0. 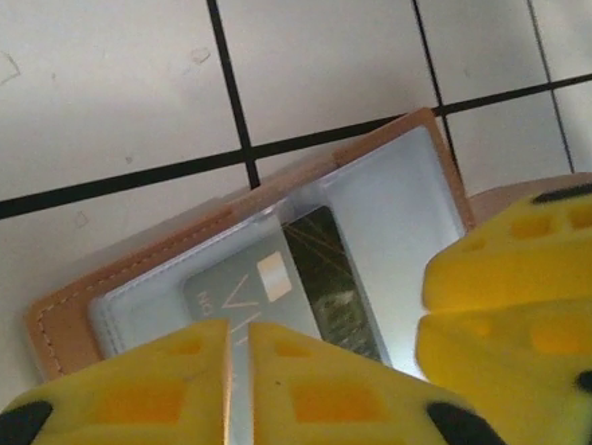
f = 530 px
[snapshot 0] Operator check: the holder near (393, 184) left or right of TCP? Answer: right
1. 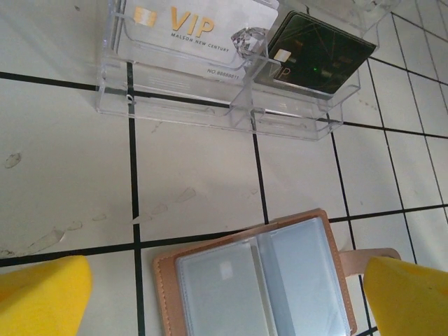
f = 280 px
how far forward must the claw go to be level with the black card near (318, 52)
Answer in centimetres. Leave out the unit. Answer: 14.7
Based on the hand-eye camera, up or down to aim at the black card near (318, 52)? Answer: up
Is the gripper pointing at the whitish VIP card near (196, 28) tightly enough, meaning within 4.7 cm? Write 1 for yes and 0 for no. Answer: 0
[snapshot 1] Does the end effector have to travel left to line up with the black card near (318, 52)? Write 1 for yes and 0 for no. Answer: 0
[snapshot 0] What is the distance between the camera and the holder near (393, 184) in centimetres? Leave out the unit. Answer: 17.5
